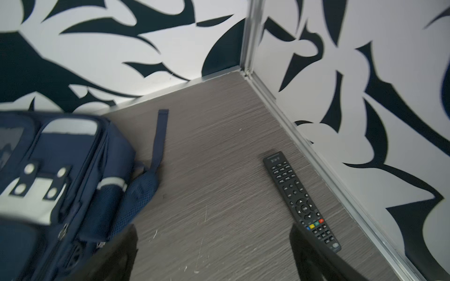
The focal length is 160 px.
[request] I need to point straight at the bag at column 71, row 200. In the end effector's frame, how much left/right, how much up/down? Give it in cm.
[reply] 23.6 cm to the left, 11.0 cm down.
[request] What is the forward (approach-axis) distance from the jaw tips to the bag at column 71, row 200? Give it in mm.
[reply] Around 131 mm.
